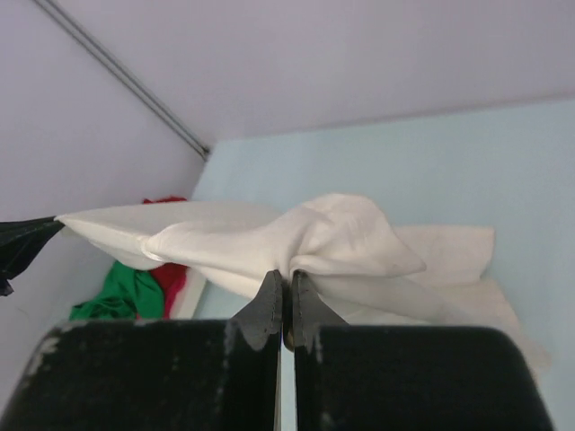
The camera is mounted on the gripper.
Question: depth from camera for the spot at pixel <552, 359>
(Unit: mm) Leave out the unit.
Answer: 447

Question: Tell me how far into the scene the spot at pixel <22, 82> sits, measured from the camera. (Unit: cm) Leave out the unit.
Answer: 72.4

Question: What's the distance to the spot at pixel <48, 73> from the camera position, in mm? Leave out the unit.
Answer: 763

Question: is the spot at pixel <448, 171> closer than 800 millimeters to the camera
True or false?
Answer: true

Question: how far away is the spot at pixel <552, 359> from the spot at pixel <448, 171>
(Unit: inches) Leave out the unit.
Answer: 13.7

